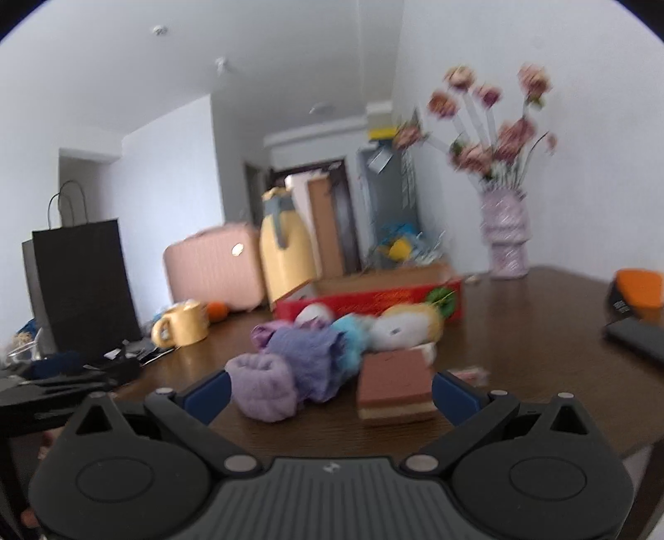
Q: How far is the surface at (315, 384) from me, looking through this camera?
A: About 0.32 m.
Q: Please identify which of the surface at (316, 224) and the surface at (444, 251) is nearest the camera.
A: The surface at (444, 251).
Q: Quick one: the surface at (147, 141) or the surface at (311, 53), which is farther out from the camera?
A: The surface at (147, 141).
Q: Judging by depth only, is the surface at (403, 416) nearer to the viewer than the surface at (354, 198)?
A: Yes.
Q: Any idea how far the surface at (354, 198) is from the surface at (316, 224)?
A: About 0.86 m.
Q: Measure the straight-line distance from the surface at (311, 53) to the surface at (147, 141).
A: About 2.12 m.
